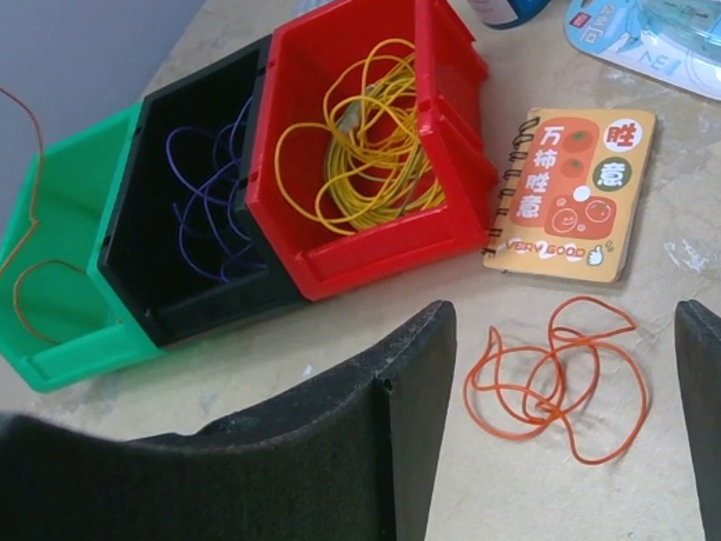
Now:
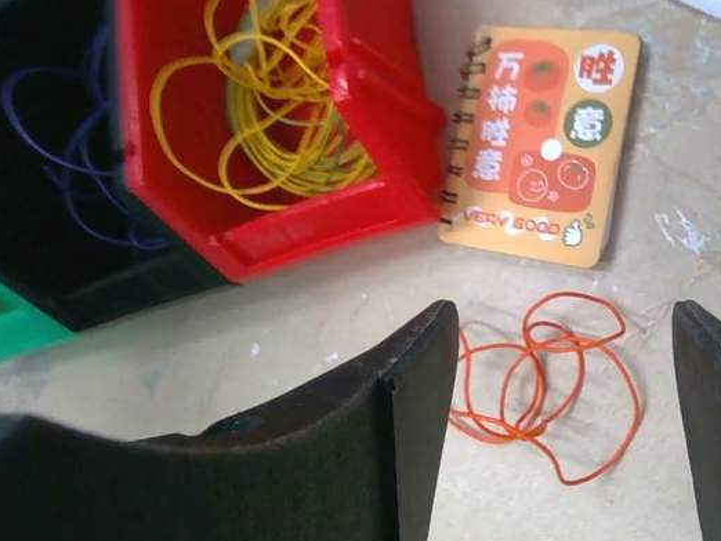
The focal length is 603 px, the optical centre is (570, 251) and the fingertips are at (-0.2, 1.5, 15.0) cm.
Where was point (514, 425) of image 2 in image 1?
[534, 421]
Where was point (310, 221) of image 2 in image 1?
[380, 242]
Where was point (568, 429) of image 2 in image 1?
[581, 425]
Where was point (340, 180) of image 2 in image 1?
[408, 216]
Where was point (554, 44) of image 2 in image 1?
[588, 119]
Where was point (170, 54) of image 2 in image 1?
[294, 121]
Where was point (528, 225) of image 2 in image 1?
[559, 250]
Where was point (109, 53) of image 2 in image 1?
[248, 120]
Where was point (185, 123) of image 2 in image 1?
[294, 171]
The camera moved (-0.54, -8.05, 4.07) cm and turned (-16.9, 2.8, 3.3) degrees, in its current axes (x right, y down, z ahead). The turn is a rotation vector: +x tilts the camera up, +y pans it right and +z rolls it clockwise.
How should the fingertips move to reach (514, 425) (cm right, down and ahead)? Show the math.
Match in image 1: (534, 421)
Lens distortion: small
With the camera's turn undone = (534, 421) rotated by (16.9, -2.8, -3.3) degrees = (511, 242)
Disparity in y = 242 - 425 = -183 px
Pixels from centre = 242 - 251 = -9 px
Depth = (focal length * move down - pixels from centre * move ahead) / disparity = (603 * (-8.05) - (-9) * 4.07) / (-183) = (-4854.15 - (-36.63)) / (-183) = -4817.52 / (-183) = 26.3 cm
Right of the camera = (x - centre x) * depth / focal length = (514 - 570) * 26.3 / 603 = -2.4 cm
Down from the camera = (y - centre y) * depth / focal length = (425 - 251) * 26.3 / 603 = 7.6 cm
From the fingertips = (right, down, depth) - fingertips = (-2.4, 7.6, 26.3) - (-0.2, 1.5, 15.0) = (-2.2, 6.1, 11.3) cm
Is that point where the fingertips would close? no
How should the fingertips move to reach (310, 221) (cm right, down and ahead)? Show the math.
Match in image 1: (380, 242)
Lens distortion: small
With the camera's turn undone = (380, 242) rotated by (16.9, -2.8, -3.3) degrees = (331, 69)
Disparity in y = 69 - 221 = -152 px
Pixels from centre = 69 - 251 = -182 px
Depth = (focal length * move down - pixels from centre * move ahead) / disparity = (603 * (-8.05) - (-182) * 4.07) / (-152) = (-4854.15 - (-740.74)) / (-152) = -4113.41 / (-152) = 27.1 cm
Right of the camera: about -11.8 cm
Down from the camera: about -1.4 cm
From the fingertips = (right, down, depth) - fingertips = (-11.8, -1.4, 27.1) - (-0.2, 1.5, 15.0) = (-11.6, -2.9, 12.1) cm
Is that point where the fingertips would close? no
